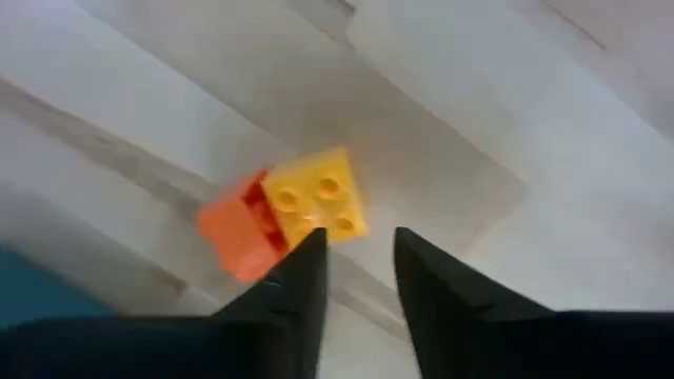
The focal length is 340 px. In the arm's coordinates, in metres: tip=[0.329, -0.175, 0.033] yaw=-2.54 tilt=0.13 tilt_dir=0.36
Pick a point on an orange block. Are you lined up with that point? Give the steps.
Orange block: at (237, 225)
Where the gripper would land: (371, 197)
Gap right in the picture ≈ -0.048 m
Gap up in the picture ≈ -0.001 m
Picture right, in the arm's axes = (cos(yaw), sin(yaw)) = (cos(-2.54), sin(-2.54)) = (-0.824, -0.566)
Picture up, in the arm's axes = (-sin(yaw), cos(yaw)) = (0.566, -0.824)
Move = gap right * picture right + gap up * picture up = -0.048 * (-0.824, -0.566) + (-0.001) * (0.566, -0.824) = (0.039, 0.028) m
Goal = tip + move = (0.329, -0.175) + (0.039, 0.028) = (0.368, -0.147) m
Distance to move = sqrt(0.039^2 + 0.028^2) = 0.048 m
Lined up (within 0.02 m)? 0.048 >= 0.02, so no
